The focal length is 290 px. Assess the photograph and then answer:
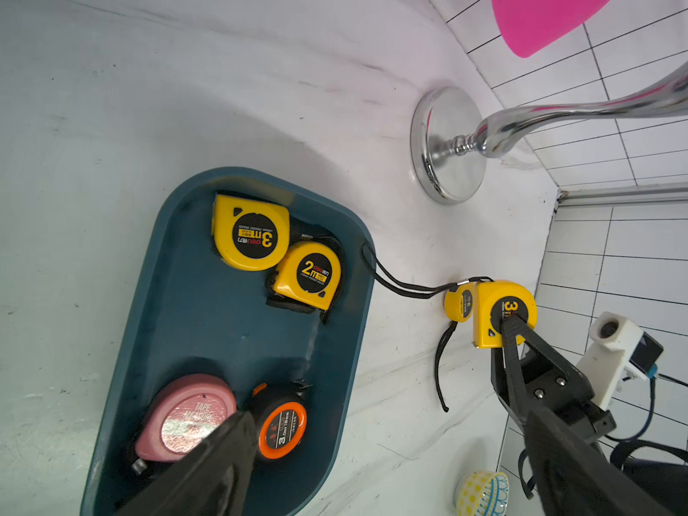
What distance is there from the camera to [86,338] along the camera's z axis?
0.220 metres

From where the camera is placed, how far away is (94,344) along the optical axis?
0.223m

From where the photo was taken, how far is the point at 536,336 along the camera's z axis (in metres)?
0.239

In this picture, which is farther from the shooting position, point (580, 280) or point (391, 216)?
point (580, 280)

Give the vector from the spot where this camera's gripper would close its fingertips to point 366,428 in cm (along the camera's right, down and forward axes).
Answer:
(1.9, 15.2, 27.3)

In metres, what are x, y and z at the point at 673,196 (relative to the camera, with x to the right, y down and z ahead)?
(0.664, -0.117, 0.505)

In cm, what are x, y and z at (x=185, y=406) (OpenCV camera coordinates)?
(-11.6, 10.3, 23.1)

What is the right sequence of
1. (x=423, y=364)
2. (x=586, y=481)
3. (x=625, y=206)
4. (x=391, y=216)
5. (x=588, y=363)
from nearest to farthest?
(x=586, y=481) < (x=588, y=363) < (x=391, y=216) < (x=423, y=364) < (x=625, y=206)

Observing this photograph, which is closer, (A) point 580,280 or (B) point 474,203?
(B) point 474,203

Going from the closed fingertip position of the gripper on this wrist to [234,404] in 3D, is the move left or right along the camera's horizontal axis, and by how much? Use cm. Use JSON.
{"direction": "left", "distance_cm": 10.1}

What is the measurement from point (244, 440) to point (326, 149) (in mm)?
262

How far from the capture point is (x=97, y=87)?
21.1 centimetres

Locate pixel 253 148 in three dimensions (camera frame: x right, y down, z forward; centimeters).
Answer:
(-7.7, -9.0, 26.5)

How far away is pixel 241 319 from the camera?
0.890 feet

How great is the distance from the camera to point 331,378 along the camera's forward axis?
0.278 m

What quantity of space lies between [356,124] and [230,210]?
168 mm

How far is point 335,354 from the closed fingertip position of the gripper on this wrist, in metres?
0.192

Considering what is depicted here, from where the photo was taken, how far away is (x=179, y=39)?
0.757ft

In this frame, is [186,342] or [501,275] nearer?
[186,342]

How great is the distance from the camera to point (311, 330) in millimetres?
308

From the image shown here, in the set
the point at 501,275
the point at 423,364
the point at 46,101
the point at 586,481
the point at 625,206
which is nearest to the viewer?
the point at 586,481

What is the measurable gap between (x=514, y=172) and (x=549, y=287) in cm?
30.2

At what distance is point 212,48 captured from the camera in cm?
24.2

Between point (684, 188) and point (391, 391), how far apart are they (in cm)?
68.3

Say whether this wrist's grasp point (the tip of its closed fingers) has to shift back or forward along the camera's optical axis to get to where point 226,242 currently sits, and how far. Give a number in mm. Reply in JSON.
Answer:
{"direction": "forward", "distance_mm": 139}

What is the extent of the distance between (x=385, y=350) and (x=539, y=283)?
1.706 ft

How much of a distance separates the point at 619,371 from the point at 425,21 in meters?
0.416
